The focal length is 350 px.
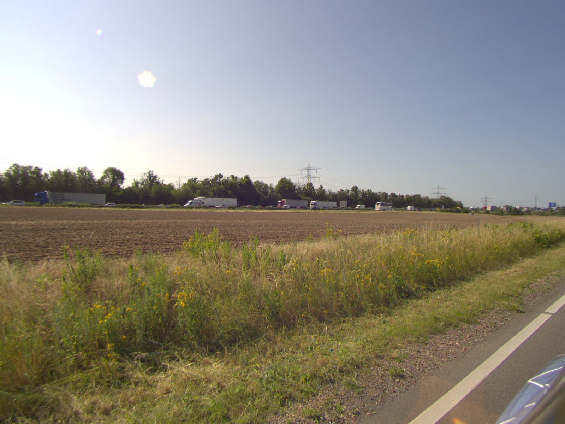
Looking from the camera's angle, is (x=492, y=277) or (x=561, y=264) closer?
(x=492, y=277)

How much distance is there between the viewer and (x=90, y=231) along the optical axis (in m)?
13.5

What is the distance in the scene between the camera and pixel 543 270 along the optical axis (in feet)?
30.4

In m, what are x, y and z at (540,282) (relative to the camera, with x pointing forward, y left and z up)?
(7.75, -5.37, -1.42)

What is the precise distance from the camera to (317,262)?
728 centimetres

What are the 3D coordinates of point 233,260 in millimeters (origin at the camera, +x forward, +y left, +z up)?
(7070, 1008, -955)

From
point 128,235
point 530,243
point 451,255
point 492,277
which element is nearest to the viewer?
point 492,277

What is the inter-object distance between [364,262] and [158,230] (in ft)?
33.7

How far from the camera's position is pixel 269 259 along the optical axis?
6.87 m

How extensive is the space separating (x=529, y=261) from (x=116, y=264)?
12.0 metres

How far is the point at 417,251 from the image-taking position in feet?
30.7

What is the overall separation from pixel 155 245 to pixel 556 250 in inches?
589

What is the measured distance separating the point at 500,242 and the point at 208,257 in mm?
10174

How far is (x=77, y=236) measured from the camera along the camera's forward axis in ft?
39.0

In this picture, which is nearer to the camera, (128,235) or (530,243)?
(128,235)

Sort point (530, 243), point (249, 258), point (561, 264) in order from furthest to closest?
point (530, 243), point (561, 264), point (249, 258)

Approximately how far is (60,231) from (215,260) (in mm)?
9473

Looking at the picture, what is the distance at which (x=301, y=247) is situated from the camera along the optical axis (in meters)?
8.77

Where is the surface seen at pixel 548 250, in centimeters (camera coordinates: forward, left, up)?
(1493, -1064, -148)

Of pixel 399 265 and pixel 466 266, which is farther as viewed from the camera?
pixel 466 266

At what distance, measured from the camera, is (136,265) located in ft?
20.3

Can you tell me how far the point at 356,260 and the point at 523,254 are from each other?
914 cm

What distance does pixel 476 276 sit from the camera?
348 inches
